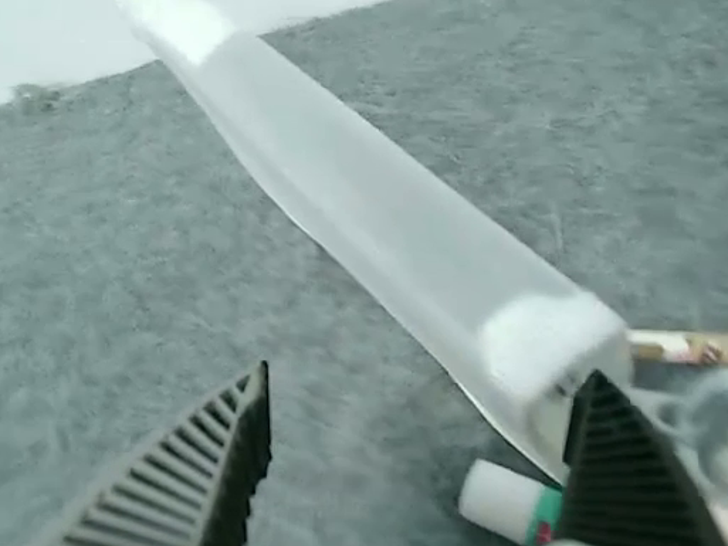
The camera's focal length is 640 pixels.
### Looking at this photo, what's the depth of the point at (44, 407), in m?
0.293 meters.

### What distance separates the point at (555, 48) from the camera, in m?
0.379 meters.

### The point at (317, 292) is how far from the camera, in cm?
30.2 centimeters.

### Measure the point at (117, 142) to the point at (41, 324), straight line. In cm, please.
14.3 centimeters.

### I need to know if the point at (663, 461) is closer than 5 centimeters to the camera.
No.

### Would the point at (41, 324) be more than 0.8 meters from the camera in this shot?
No.

